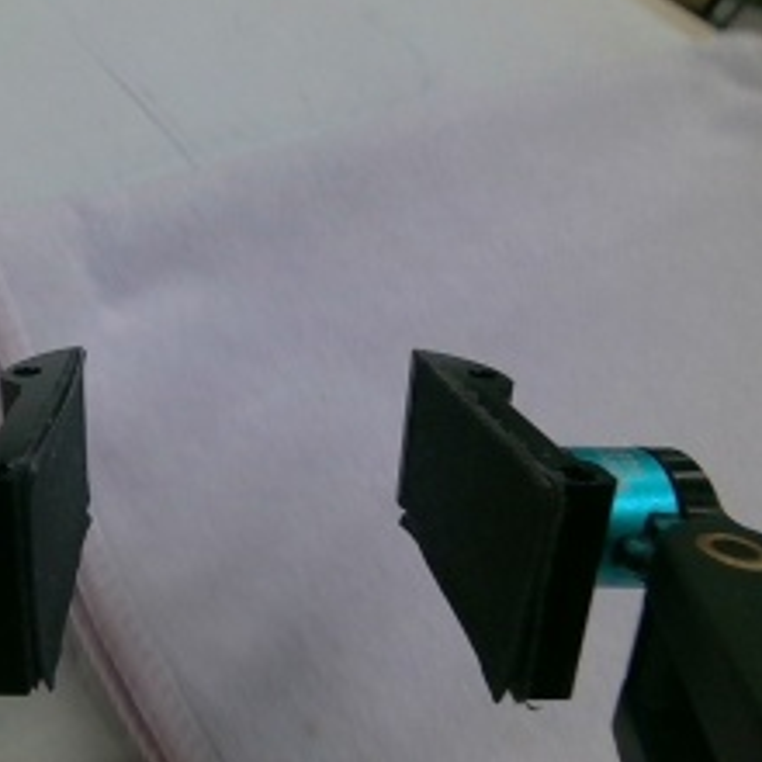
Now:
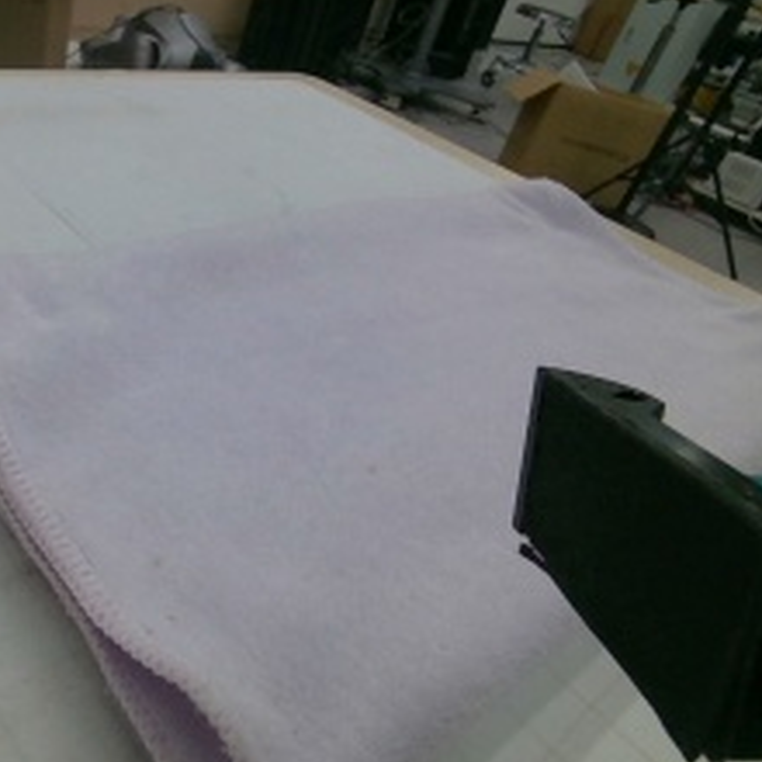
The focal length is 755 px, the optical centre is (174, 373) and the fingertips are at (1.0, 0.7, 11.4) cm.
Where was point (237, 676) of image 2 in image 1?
out of view
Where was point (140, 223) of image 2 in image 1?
[243, 109]
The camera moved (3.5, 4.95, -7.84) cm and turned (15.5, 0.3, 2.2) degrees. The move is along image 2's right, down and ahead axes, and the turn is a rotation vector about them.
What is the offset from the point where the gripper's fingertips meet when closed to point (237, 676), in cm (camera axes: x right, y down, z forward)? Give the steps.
Match in image 1: out of view, so can't triangulate
Estimated depth ≈ 16.3 cm
Right of the camera = (x - centre x) · depth / focal length = (237 - 174) · 16.3 / 755 = 1.4 cm
Down from the camera = (y - centre y) · depth / focal length = (676 - 373) · 16.3 / 755 = 6.5 cm
Offset = (right, down, depth) - fingertips = (1.4, 6.5, 16.3) - (1.0, 0.7, 11.4) = (0.4, 5.8, 4.9) cm
Would the fingertips close on that exact spot? no
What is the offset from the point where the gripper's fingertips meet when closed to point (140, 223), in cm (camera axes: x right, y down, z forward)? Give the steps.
Match in image 1: (243, 109)
Lens distortion: small
With the camera's turn undone = (243, 109) rotated by (-15.5, -0.3, -2.2) degrees = (230, 321)
Disparity in y = 321 - 223 = 98 px
Pixels from centre = 321 - 373 = -52 px
Depth = (focal length · move down - pixels from centre · move ahead) / disparity = (755 · 4.95 - (-52) · (-7.84)) / 98 = (3737.25 - 407.68) / 98 = 3329.57 / 98 = 34.0 cm
Right of the camera = (x - centre x) · depth / focal length = (140 - 174) · 34.0 / 755 = -1.5 cm
Down from the camera = (y - centre y) · depth / focal length = (223 - 373) · 34.0 / 755 = -6.8 cm
Offset = (right, down, depth) - fingertips = (-1.5, -6.8, 34.0) - (1.0, 0.7, 11.4) = (-2.5, -7.5, 22.6) cm
Would the fingertips close on that exact spot? no
